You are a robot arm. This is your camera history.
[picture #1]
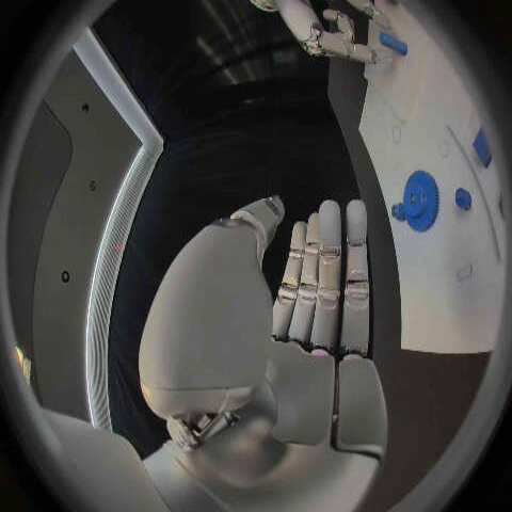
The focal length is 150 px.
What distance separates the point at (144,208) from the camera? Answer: 1075 mm.
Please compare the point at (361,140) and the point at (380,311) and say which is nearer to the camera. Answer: The point at (380,311).
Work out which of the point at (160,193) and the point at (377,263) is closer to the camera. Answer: The point at (377,263).
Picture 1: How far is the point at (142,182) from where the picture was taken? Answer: 1143 mm.
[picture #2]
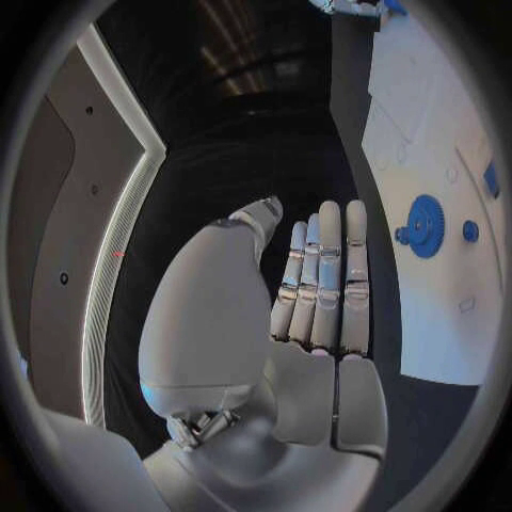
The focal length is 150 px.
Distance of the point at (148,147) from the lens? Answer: 1195 mm.
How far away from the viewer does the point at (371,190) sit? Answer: 285 mm.
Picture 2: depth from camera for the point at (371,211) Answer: 295 mm.
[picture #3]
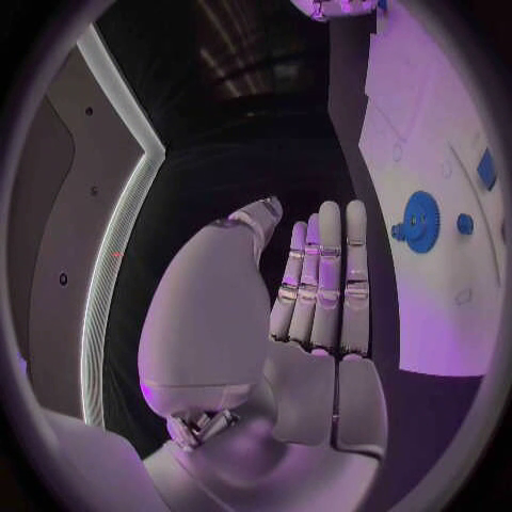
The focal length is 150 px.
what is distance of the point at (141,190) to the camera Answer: 1153 mm.
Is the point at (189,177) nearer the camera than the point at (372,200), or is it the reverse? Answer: The point at (372,200).
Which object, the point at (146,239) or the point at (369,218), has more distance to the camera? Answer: The point at (146,239).
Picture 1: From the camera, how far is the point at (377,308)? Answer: 247 mm.
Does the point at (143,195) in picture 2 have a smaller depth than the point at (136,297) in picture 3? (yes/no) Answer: No.
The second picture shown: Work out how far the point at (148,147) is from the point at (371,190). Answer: 1981 mm.
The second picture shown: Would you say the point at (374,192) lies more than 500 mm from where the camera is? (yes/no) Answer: No.
